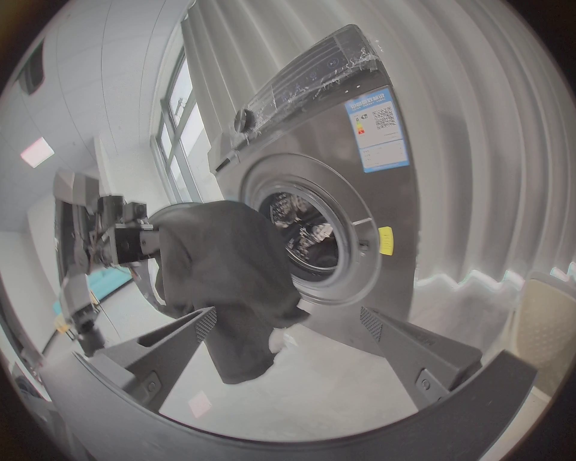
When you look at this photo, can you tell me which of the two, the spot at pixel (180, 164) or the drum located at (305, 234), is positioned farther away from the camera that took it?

spot at pixel (180, 164)

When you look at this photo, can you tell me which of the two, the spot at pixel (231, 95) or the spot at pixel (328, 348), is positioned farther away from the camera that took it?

spot at pixel (231, 95)

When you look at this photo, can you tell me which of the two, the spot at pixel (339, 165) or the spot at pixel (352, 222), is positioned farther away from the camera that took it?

spot at pixel (352, 222)

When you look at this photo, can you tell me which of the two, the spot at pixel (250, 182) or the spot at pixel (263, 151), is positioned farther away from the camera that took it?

spot at pixel (250, 182)

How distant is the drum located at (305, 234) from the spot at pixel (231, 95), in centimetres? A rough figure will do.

98

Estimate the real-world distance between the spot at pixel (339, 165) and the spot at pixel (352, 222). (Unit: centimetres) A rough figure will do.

11

